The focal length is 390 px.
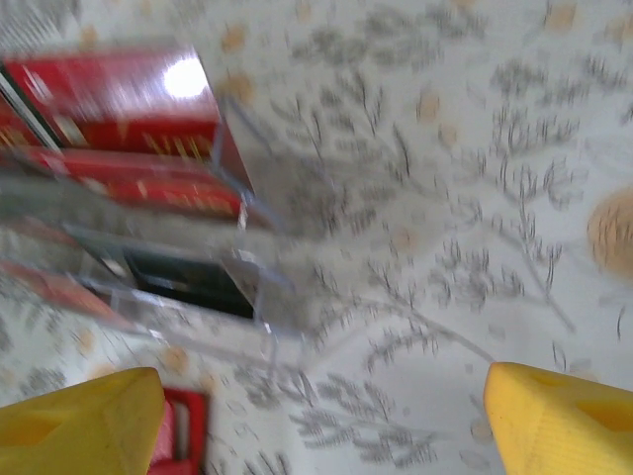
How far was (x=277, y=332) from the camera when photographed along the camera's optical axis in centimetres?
20.2

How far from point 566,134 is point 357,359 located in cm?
13.8

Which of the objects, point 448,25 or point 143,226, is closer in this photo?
point 448,25

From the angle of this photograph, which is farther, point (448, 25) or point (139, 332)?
point (139, 332)

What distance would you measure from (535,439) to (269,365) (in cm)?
14.6

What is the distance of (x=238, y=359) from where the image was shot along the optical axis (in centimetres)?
20.7

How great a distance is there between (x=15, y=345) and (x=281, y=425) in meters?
0.215

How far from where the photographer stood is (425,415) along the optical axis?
17.0 centimetres

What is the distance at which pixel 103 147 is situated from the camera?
0.478 feet

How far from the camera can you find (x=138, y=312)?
0.777 feet

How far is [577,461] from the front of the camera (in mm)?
63

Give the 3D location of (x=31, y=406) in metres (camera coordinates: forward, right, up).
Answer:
(0.072, -0.054, -0.032)

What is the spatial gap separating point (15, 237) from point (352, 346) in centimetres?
27.3

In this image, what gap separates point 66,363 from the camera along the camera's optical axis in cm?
25.3

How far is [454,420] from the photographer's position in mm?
165

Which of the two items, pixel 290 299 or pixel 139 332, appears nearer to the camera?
pixel 290 299

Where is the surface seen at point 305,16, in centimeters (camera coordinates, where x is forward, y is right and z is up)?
(22.6, -0.8, 13.0)

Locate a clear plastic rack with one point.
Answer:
(265, 297)
